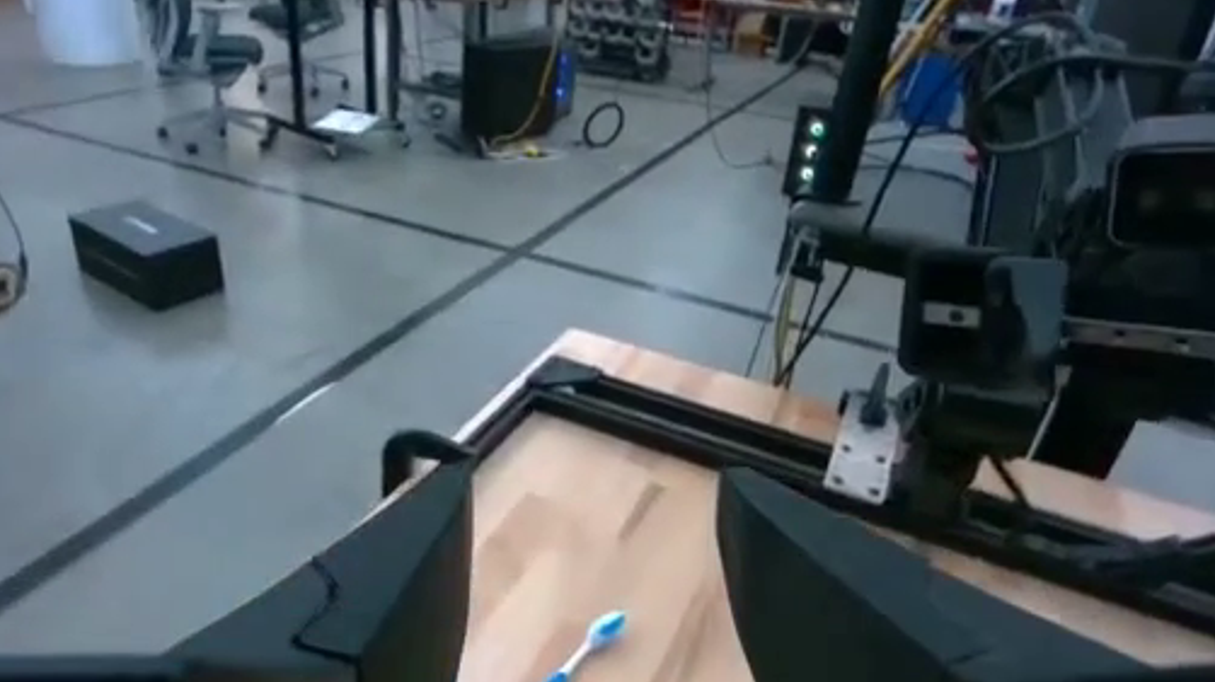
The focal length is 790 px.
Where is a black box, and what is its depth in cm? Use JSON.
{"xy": [144, 247], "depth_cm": 264.5}
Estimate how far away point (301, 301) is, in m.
2.808
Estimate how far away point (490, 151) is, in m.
4.534
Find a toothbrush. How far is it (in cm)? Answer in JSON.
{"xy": [606, 627], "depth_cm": 53.7}
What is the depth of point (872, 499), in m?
0.667
